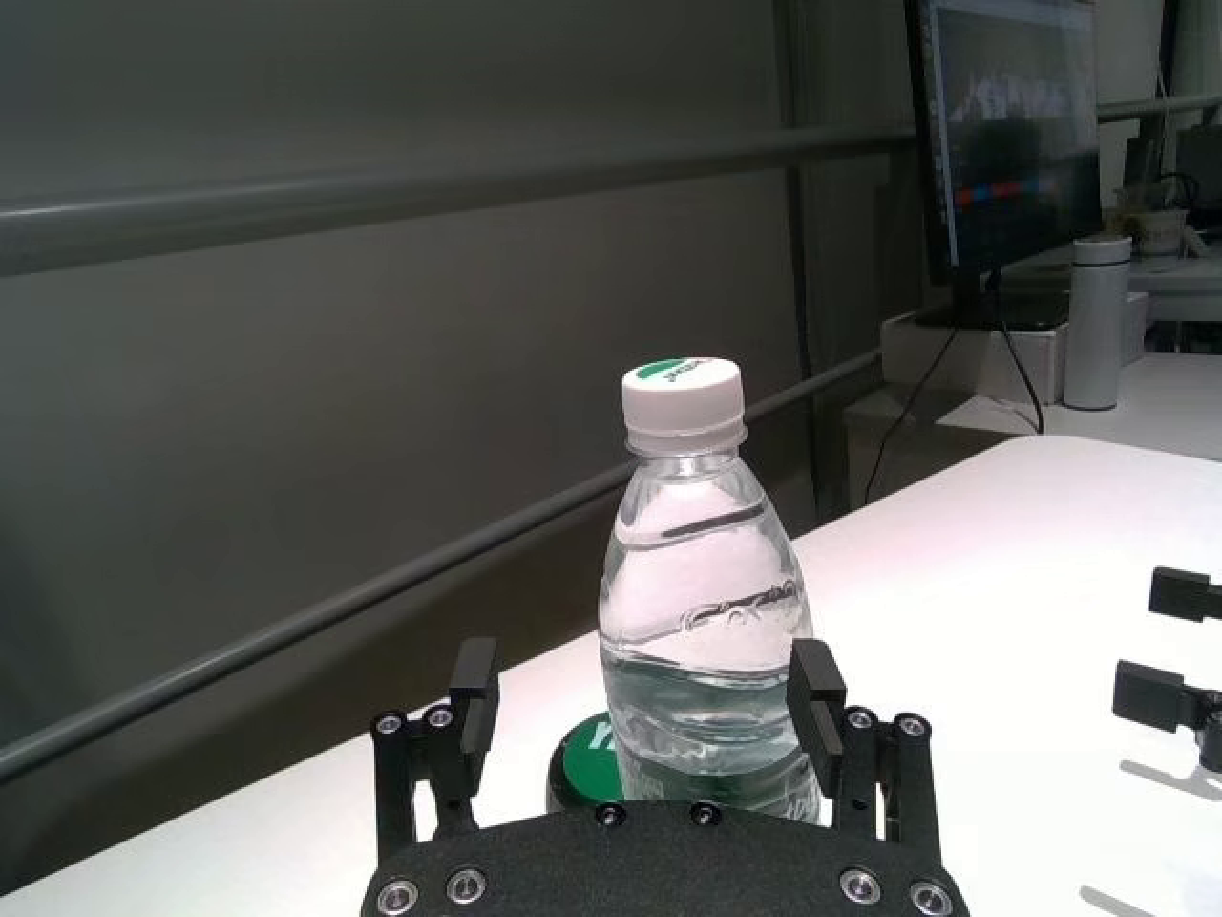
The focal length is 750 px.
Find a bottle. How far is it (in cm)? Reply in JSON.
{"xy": [701, 600], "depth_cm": 20.0}
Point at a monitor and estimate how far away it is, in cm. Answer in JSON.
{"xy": [1003, 67], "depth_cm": 97.6}
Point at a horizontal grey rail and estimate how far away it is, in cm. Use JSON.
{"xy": [146, 698], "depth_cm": 60.0}
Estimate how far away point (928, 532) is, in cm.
58.7
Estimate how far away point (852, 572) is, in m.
0.546
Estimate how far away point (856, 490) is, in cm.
117.9
